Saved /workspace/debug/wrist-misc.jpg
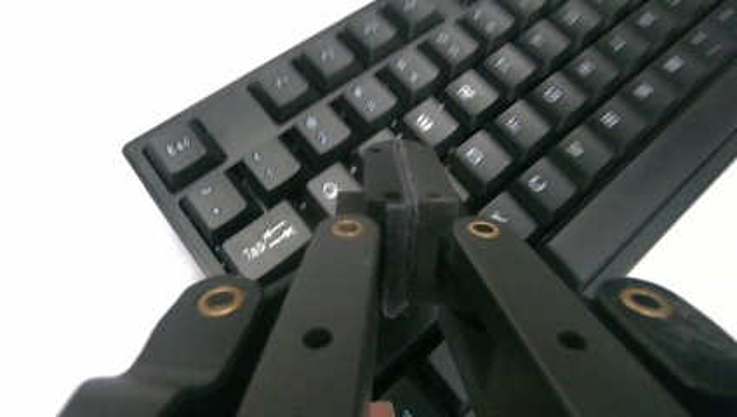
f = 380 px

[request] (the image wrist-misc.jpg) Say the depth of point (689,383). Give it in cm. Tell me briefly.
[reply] Depth: 5.0 centimetres.
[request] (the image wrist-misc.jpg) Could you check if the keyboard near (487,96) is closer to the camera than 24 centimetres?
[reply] yes
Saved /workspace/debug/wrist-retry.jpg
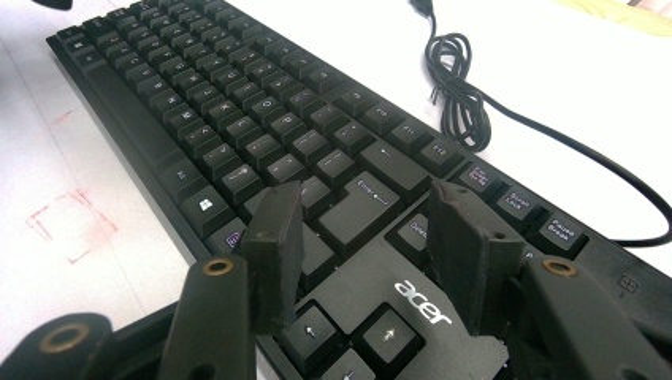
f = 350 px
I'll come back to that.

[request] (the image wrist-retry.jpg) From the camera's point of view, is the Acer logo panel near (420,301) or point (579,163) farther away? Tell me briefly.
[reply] Point (579,163) is farther.
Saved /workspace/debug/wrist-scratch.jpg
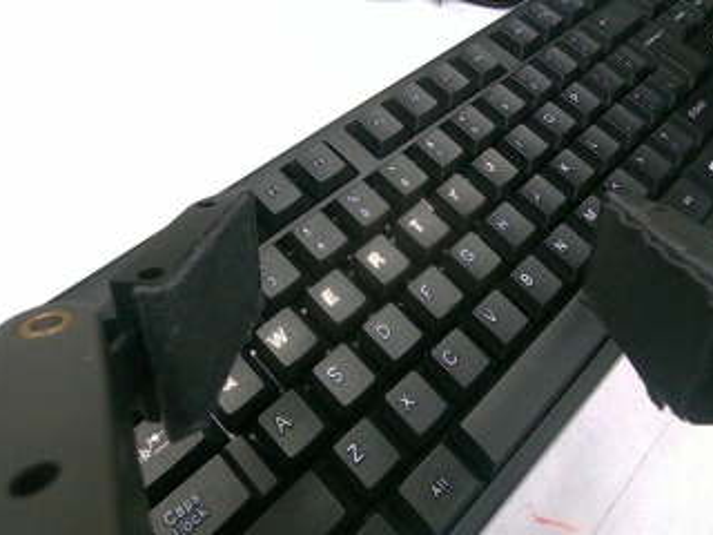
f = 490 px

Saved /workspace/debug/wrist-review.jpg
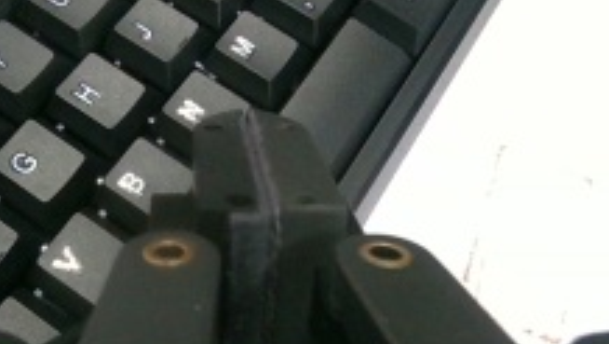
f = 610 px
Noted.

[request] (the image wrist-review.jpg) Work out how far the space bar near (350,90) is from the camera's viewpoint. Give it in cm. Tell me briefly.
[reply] Roughly 13.0 centimetres from the viewpoint.
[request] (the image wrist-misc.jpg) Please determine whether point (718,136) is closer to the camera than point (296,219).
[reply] no
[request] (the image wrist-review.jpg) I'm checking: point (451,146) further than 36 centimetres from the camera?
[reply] no
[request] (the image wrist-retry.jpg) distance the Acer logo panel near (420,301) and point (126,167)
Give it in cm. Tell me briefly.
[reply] Close to 17.1 centimetres.
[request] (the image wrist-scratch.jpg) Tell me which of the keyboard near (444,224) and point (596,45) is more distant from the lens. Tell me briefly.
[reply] I'd go with point (596,45).
